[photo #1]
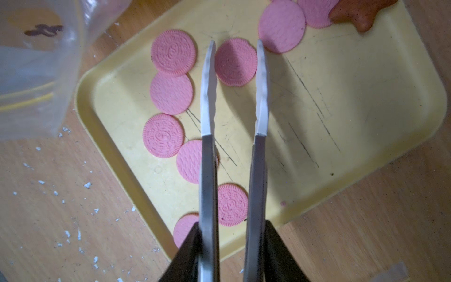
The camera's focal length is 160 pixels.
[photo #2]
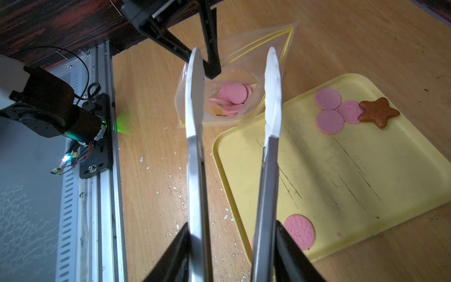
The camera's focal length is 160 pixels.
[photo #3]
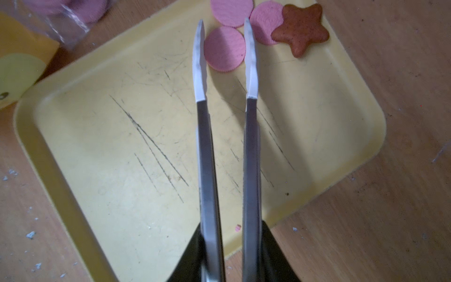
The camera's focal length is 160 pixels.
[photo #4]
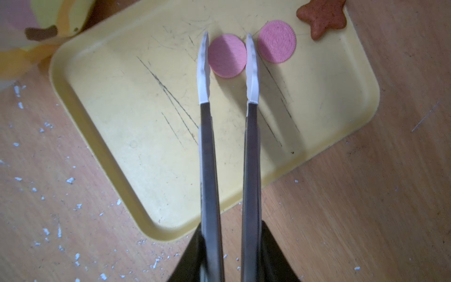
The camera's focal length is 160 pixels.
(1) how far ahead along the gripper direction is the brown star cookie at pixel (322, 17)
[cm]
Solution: The brown star cookie at pixel (322, 17): 14.2 centimetres.
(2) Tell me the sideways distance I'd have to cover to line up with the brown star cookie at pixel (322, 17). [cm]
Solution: 9.8 centimetres to the right, more or less.
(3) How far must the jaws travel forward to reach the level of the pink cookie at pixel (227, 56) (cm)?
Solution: 12.5 centimetres forward.
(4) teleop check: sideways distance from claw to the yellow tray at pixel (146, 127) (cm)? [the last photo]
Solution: Roughly 9.2 centimetres to the left for the yellow tray at pixel (146, 127).
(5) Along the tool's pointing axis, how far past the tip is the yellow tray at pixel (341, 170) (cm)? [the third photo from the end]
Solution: Estimated 13.9 centimetres.
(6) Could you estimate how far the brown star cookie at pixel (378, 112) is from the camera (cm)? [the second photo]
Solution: Its depth is about 25.1 centimetres.
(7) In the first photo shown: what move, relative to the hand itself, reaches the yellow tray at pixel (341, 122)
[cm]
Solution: Go 11.2 centimetres to the right, 3.1 centimetres up and 8.7 centimetres forward.
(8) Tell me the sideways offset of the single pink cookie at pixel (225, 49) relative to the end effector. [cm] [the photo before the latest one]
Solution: I'd say 0.5 centimetres to the left.
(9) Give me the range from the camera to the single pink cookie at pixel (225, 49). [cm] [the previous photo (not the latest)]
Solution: Somewhere near 16.1 centimetres.
